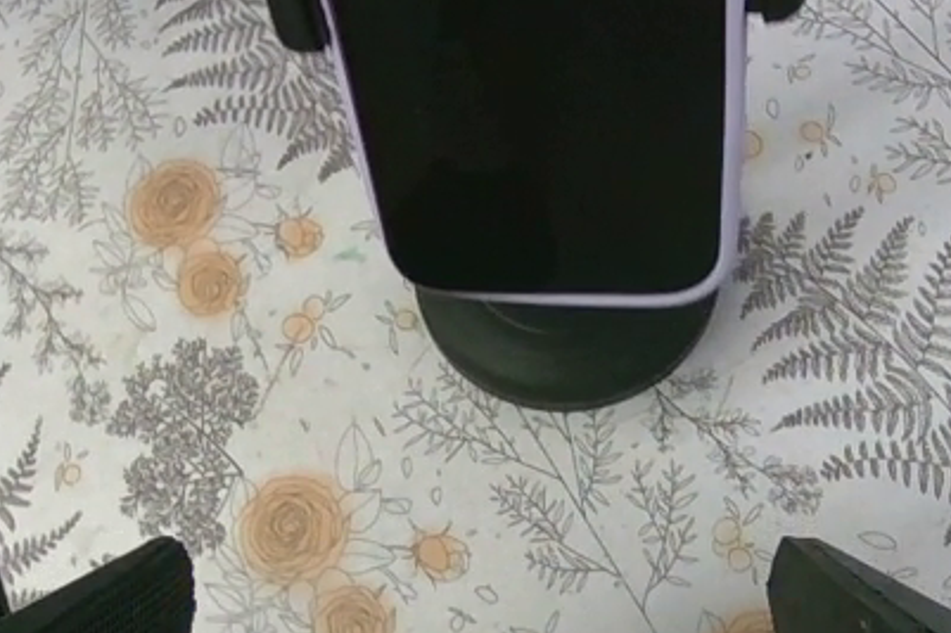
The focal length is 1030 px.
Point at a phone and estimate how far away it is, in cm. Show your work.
Pixel: (532, 72)
Edges: (340, 82), (743, 82)
Size in pixels = 743 - 340 = 403 px
True size ≈ 7.5 cm
Depth = focal length * true size / size in pixels = 1030 * 7.5 / 403 = 19.2 cm
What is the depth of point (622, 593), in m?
0.349
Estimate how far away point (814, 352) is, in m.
0.363
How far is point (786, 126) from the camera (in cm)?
38.9
